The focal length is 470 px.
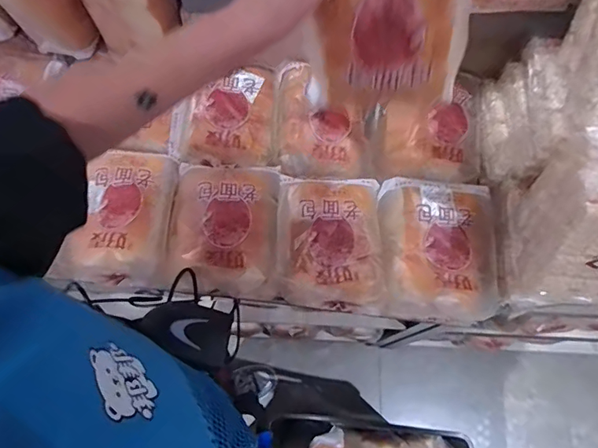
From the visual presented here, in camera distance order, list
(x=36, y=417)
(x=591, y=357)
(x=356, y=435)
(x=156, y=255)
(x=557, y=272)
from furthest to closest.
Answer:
(x=591, y=357) → (x=356, y=435) → (x=156, y=255) → (x=557, y=272) → (x=36, y=417)

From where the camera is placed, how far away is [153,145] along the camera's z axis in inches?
28.01

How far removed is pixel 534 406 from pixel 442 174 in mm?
1127

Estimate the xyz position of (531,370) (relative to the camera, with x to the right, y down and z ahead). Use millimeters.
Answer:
(730, 461, 1482)

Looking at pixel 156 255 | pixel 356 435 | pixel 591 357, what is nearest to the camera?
pixel 156 255

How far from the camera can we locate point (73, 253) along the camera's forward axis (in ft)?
2.054

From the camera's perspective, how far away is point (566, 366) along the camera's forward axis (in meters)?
1.458

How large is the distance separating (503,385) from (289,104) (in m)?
1.212

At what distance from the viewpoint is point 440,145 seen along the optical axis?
71.6 cm

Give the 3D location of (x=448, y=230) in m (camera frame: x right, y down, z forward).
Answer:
(0.213, 0.010, 0.675)

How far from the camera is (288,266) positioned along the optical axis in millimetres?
656

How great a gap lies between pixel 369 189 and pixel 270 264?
0.185 meters

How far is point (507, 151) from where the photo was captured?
0.701m

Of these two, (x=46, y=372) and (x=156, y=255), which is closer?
(x=46, y=372)

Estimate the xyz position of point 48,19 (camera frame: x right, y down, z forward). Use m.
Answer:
(-0.359, -0.294, 0.678)

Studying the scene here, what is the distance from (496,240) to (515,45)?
0.960 feet

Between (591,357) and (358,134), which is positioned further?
(591,357)

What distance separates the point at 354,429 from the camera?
41.40 inches

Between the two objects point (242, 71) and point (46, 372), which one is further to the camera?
point (242, 71)

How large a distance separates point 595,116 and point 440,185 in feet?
0.711

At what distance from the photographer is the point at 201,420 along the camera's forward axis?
36.8 centimetres

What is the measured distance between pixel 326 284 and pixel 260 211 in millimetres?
138

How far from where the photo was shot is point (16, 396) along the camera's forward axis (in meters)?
0.211
